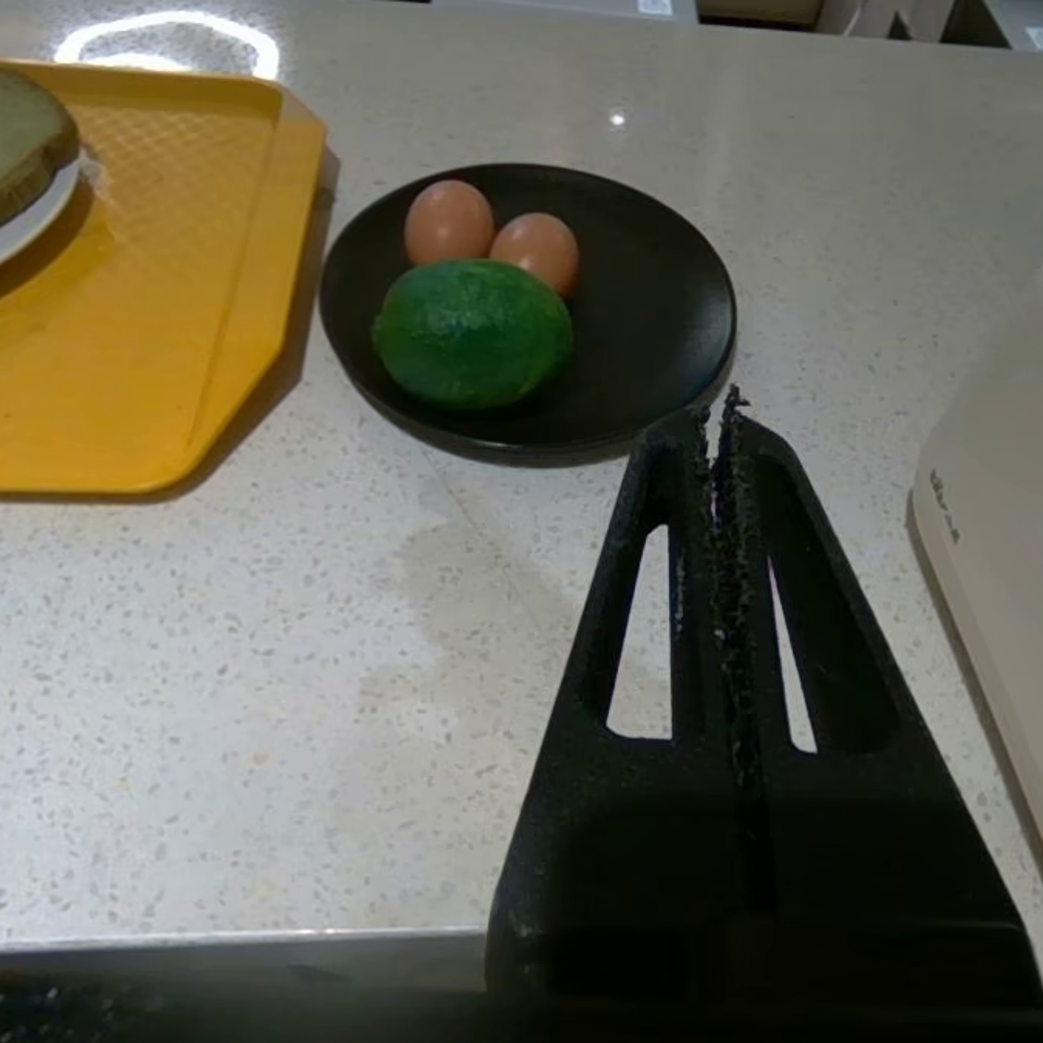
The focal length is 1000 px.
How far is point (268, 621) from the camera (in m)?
0.386
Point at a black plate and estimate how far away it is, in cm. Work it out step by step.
Position in the image: (652, 288)
Edges: (322, 309), (734, 309)
Size in pixels = 734 - 322 = 412 px
Real size ≈ 19.9 cm
Depth = focal length * real size / size in pixels = 1000 * 19.9 / 412 = 48.3 cm
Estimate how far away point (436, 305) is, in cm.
40.8
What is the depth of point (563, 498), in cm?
43.6
